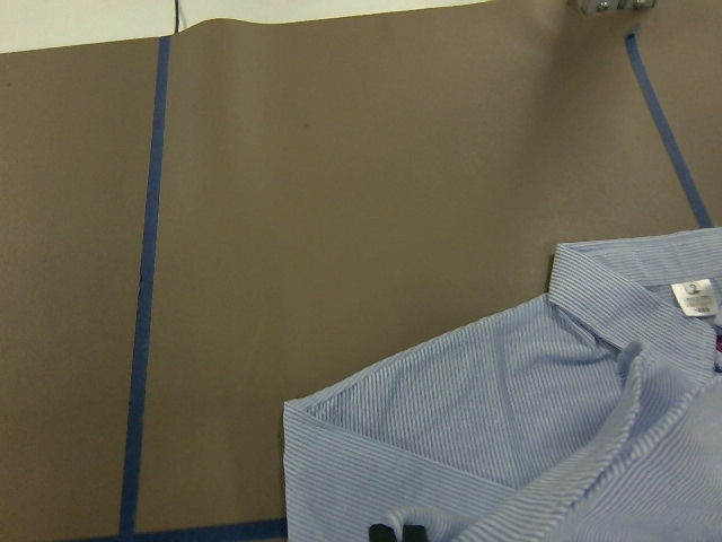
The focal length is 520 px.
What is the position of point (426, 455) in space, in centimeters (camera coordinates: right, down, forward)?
(3.9, 10.8, 31.2)

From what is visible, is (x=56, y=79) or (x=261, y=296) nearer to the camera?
(x=261, y=296)

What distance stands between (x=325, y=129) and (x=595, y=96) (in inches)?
8.56

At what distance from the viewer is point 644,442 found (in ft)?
0.942

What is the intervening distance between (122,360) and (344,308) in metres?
0.150

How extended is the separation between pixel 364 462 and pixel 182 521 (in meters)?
0.111

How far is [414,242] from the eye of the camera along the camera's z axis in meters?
0.372

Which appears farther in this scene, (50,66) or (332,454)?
(50,66)

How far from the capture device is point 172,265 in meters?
0.371

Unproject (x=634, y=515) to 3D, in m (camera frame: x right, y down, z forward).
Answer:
(0.144, 0.127, 0.275)

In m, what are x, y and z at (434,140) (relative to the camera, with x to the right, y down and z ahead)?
(0.057, -0.104, 0.408)

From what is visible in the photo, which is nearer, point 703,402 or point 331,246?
point 703,402

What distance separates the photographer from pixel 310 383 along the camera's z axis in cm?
33.3

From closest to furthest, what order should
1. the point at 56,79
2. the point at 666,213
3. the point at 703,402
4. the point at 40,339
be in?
the point at 703,402 < the point at 40,339 < the point at 666,213 < the point at 56,79

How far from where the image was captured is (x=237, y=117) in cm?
42.3

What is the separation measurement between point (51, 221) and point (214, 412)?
0.198 m

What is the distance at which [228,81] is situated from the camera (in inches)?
17.27

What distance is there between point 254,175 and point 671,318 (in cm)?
30.8

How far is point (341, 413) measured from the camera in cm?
32.3

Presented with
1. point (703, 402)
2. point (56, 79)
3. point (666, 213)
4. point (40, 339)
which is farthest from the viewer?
point (56, 79)

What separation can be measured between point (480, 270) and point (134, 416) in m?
0.244

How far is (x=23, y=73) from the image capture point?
45.2 cm

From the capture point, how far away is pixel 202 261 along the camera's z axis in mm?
371
